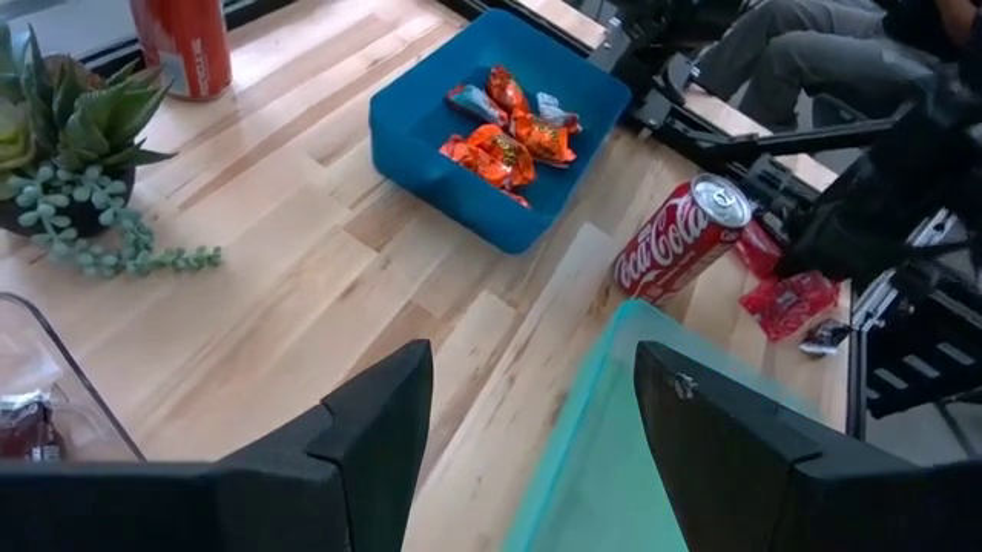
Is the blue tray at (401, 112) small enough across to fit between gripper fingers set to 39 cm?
yes
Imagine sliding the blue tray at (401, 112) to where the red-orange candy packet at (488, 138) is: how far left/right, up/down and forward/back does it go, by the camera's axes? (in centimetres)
8.4 cm right, 2.1 cm down and 1.6 cm forward
